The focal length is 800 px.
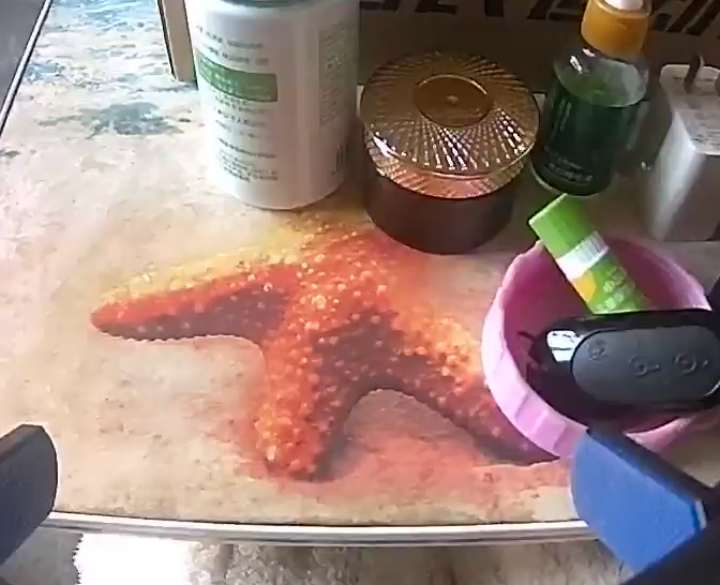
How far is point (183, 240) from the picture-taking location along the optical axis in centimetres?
26.6

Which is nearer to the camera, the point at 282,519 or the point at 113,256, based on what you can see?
the point at 282,519

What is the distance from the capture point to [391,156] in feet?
0.789

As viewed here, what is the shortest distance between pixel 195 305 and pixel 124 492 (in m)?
0.065

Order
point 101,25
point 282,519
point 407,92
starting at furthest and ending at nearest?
point 101,25
point 407,92
point 282,519

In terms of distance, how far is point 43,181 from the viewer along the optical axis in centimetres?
27.7

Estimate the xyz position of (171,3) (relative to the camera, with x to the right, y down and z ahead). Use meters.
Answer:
(-0.069, -0.106, 0.276)

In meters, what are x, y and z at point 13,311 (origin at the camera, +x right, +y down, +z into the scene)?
(-0.113, 0.007, 0.246)

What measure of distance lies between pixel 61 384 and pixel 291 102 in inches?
4.37

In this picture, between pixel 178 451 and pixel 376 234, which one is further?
pixel 376 234

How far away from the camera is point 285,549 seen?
0.719 ft

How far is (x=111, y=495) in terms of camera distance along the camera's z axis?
0.710 ft

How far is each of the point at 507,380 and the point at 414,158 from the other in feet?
0.235

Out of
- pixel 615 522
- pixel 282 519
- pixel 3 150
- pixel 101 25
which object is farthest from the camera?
pixel 101 25

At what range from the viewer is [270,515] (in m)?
0.217

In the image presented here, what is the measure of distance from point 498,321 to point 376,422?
0.046m

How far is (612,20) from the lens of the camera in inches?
8.91

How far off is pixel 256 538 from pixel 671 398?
0.393 ft

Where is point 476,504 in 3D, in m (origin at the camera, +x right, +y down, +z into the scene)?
(0.033, 0.060, 0.222)

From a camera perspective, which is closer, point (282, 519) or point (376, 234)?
point (282, 519)

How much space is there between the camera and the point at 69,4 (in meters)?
0.342

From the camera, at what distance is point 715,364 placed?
20.4 cm

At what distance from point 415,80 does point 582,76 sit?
0.054 meters
